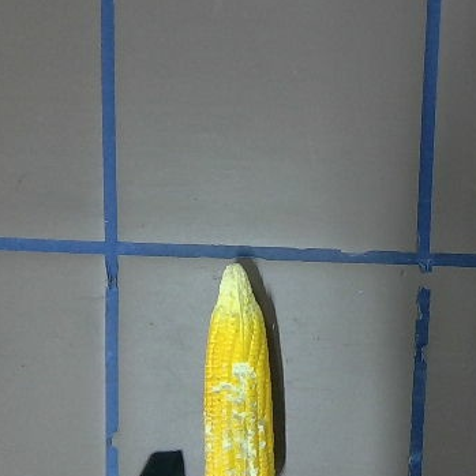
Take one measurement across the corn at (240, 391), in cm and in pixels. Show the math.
Real size ~ 4.8 cm
Opposite edges: (204, 392), (270, 391)
Size in pixels = sqrt((270 - 204)**2 + (392 - 391)**2) = 66 px
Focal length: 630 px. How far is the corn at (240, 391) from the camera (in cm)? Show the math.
Distance from the camera = focal length * real size / size in pixels = 630 * 4.8 / 66 = 45.8 cm
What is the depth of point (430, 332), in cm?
48.1
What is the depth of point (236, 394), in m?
0.459
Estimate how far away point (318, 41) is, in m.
0.462
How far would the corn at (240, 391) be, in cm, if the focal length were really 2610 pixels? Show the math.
Distance from the camera = focal length * real size / size in pixels = 2610 * 4.8 / 66 = 189.8 cm
